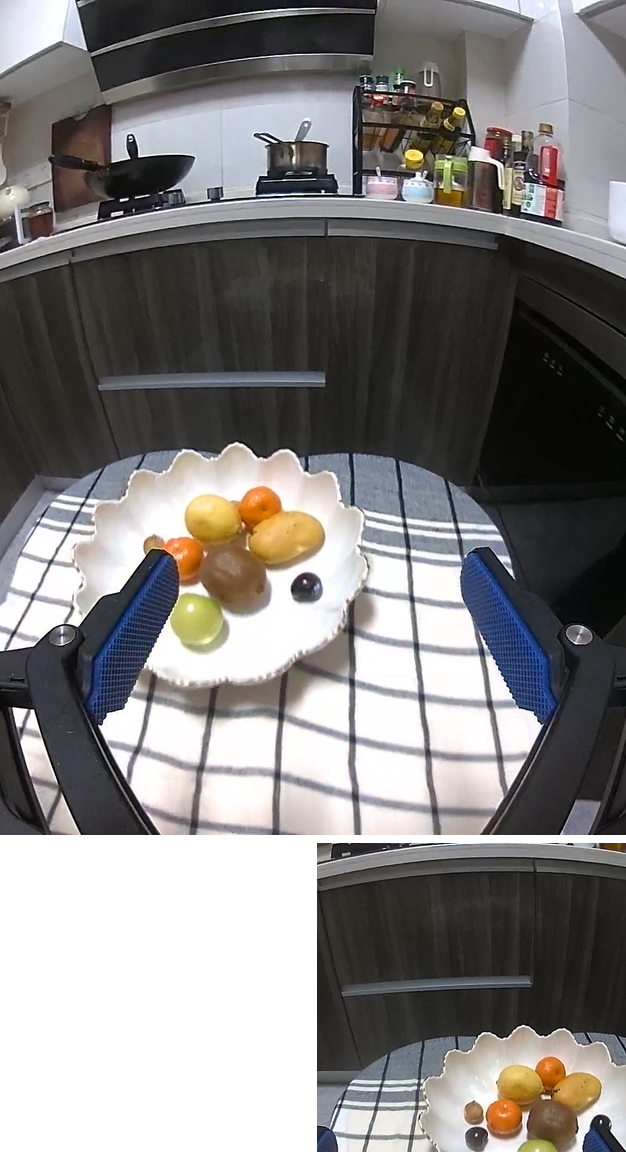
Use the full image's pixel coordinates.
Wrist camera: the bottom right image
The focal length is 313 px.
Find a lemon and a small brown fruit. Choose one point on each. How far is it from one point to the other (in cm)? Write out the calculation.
Lemon: at (518, 1083), depth ≈ 39.8 cm
Small brown fruit: at (473, 1112), depth ≈ 39.9 cm
Difference in the image plane ≈ 7.0 cm
Depth difference = 39.9 − 39.8 = 0.1 cm
Distance = √(difference in the image plane² + depth difference²) = √(7.0² + 0.1²) = 7.0 cm
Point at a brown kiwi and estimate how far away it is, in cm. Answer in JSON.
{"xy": [551, 1123], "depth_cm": 34.7}
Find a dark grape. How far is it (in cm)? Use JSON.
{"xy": [476, 1138], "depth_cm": 36.5}
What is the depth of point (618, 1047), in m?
0.530
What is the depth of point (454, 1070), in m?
0.431
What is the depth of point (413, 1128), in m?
0.417
